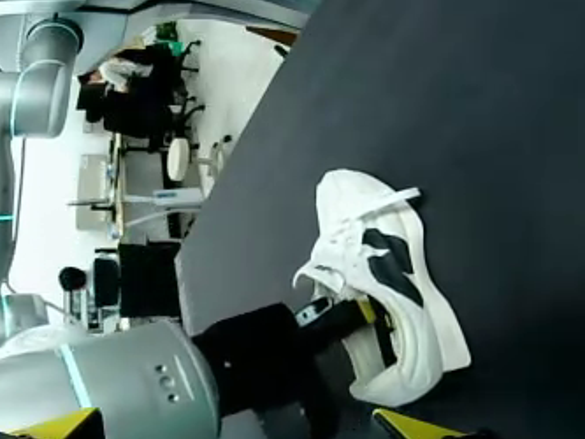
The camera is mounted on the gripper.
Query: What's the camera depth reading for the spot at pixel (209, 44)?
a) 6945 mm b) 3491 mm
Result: b
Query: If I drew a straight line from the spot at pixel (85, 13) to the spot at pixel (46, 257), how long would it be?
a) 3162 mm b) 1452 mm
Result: a
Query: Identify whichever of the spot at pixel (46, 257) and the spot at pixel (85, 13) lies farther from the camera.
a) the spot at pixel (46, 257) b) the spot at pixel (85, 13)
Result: a
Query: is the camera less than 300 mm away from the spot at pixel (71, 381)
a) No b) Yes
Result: b
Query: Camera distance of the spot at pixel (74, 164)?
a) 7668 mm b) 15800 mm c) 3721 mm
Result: c
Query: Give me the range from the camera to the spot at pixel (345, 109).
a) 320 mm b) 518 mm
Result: b
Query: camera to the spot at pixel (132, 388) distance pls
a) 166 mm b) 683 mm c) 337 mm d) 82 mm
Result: a
